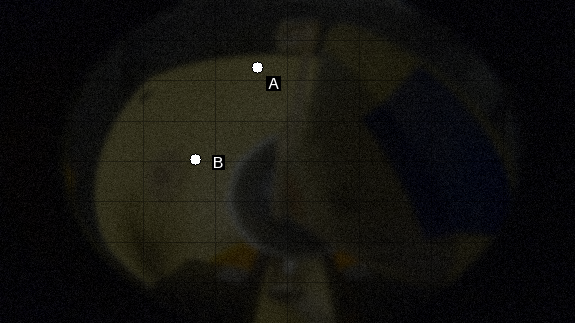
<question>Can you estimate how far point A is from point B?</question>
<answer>0.261 m</answer>
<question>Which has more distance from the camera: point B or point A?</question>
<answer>point A</answer>
